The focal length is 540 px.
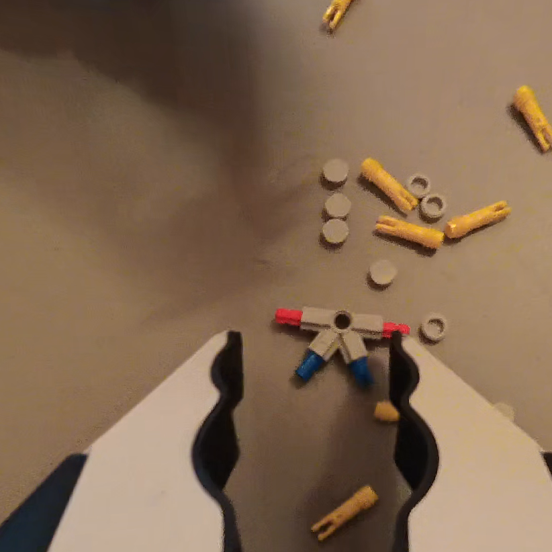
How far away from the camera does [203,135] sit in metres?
0.19

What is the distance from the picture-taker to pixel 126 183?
0.620 ft

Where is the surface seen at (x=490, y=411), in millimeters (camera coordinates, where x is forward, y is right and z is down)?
(97, 41, 26)

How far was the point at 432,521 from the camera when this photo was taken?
0.236 feet

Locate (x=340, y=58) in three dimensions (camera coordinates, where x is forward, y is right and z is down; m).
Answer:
(0.197, 0.023, -0.068)

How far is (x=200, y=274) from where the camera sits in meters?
0.17

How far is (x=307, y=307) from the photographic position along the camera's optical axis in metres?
0.16

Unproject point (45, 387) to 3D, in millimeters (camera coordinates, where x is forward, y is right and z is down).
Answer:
(167, -69, 35)

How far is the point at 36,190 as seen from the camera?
0.626 ft

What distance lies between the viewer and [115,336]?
17.0 cm

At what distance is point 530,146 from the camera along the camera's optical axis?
179 mm

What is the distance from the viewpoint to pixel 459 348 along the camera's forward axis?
15.9 centimetres
